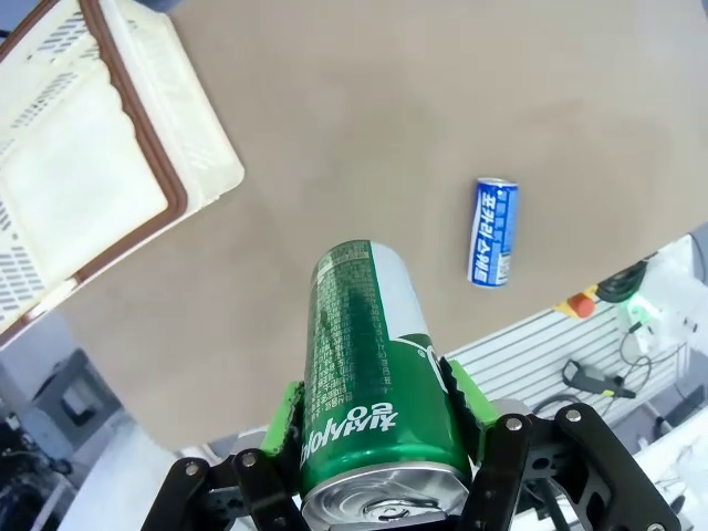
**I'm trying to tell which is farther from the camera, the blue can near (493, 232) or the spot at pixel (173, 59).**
That's the blue can near (493, 232).

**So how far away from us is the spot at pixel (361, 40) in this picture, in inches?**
I'd estimate 16.5 in.

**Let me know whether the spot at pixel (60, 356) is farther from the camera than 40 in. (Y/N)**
Y.

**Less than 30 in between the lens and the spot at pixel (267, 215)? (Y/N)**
Y.

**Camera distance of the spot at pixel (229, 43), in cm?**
Maybe 41.3 cm.

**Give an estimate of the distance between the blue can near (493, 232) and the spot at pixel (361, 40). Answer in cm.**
Looks like 28.0 cm.

